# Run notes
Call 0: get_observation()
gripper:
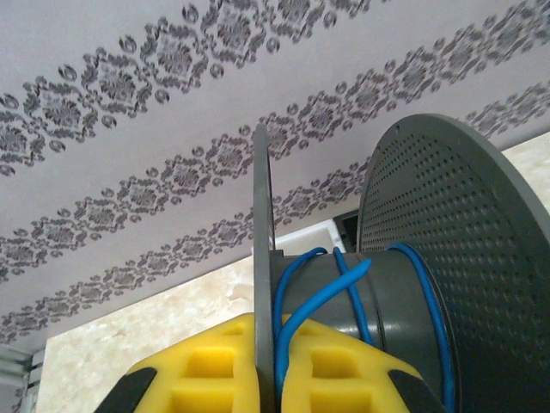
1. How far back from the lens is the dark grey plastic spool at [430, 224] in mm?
About 138 mm.
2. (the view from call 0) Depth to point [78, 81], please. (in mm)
About 302 mm.
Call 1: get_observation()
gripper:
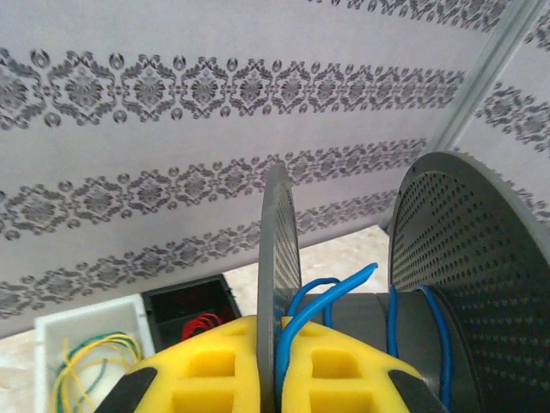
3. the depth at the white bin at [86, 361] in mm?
About 442 mm.
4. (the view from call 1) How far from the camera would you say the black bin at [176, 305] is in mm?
About 499 mm.
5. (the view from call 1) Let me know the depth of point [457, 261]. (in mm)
About 124 mm.
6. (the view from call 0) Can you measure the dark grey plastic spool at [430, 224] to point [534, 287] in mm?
About 54 mm.
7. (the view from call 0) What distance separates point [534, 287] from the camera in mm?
About 85 mm.
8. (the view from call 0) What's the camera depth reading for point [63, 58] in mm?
About 285 mm.
